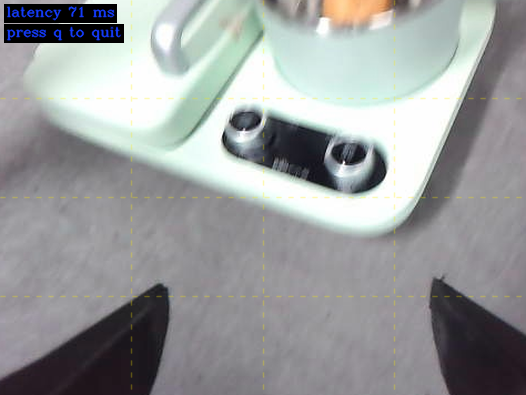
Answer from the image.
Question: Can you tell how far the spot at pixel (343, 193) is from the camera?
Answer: roughly 345 mm

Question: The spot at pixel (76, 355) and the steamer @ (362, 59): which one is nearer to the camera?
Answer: the spot at pixel (76, 355)

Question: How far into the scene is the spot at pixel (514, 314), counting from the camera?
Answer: roughly 331 mm

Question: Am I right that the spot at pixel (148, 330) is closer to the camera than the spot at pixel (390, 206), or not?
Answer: yes

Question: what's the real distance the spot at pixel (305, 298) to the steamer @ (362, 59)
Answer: roughly 177 mm

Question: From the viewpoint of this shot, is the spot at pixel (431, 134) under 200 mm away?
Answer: no

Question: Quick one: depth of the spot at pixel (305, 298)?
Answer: roughly 374 mm

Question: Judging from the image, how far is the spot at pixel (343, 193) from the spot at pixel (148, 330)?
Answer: roughly 250 mm

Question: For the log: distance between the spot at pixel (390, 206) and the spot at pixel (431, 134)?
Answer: roughly 66 mm

